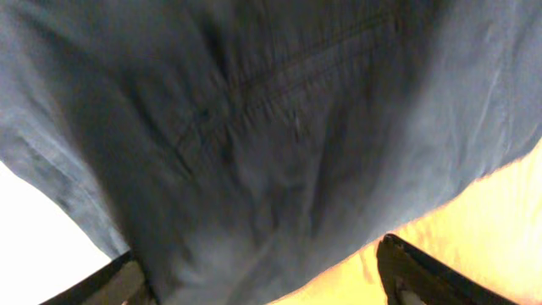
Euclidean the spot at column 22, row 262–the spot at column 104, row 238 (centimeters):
4.4
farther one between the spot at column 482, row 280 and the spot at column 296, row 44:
spot at column 482, row 280
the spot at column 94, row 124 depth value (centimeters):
13.5
